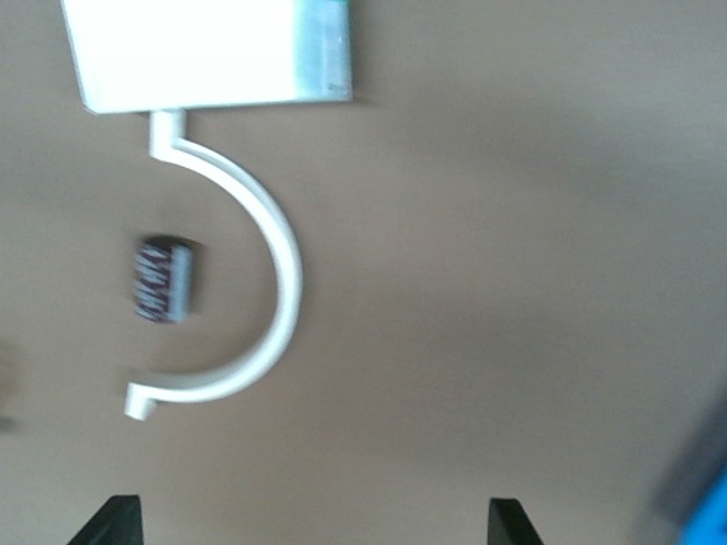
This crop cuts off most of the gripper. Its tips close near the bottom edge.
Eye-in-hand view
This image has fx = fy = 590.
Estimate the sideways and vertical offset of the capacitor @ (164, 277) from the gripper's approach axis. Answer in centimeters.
9.7 left; 6.4 up
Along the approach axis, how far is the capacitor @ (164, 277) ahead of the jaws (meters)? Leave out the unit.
0.178
